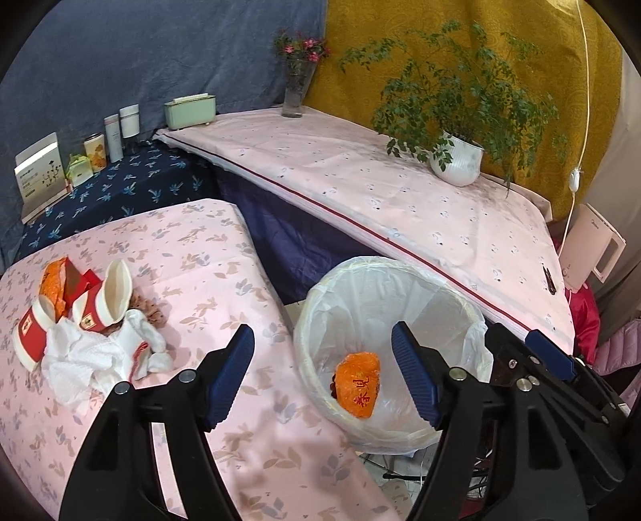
Estimate how far pixel x=261, y=412 lies from the white-lined trash bin at pixel x=361, y=265 in the physical scene. (in cm) Answer in JSON.
=> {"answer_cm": 22.7}
Camera distance of the crumpled orange bag at pixel x=359, y=385, in cm? Answer in JSON.
=> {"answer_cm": 41.0}
10 cm — is the white-lined trash bin at pixel x=361, y=265 closer than that to the camera? Answer in JSON.
=> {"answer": false}
How far apart are the crumpled orange bag at pixel x=359, y=385 and pixel x=383, y=401 in real space, point to point, in cm? Answer in JSON.
=> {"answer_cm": 6.3}
What depth would a depth sensor at the camera report for pixel x=383, y=401, in cm? Answer in JSON.
=> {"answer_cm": 40.4}
For my depth test, please say which of pixel x=180, y=247 and pixel x=216, y=402 is the farther object. Answer in JSON.
=> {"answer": "pixel x=180, y=247"}
